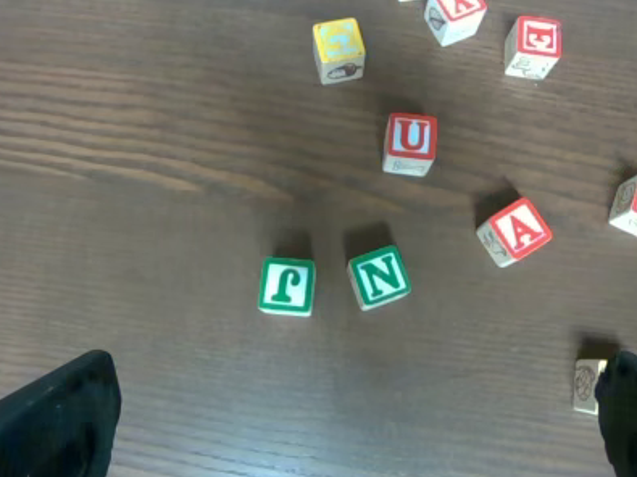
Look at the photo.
To face the yellow-faced cube at column 337, row 34 head-on, the arm should shift in its camera frame up.
The TCP must translate sideways to align with the green-lettered cube at column 287, row 276, by 3.7cm to the left.
The lateral correction needed for the yellow-faced cube at column 337, row 34 is to the left.
The left-right offset of the red-faced cube at column 513, row 234 with respect to the end effector is 9.7cm to the right.
